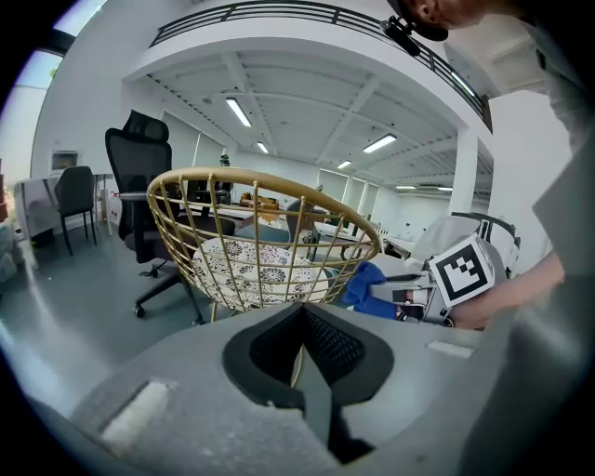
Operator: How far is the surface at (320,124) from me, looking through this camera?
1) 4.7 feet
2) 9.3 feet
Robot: 2
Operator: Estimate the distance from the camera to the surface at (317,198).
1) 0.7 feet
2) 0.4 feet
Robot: 2
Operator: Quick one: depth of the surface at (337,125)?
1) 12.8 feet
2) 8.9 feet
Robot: 2
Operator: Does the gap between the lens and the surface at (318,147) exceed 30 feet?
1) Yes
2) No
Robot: 2
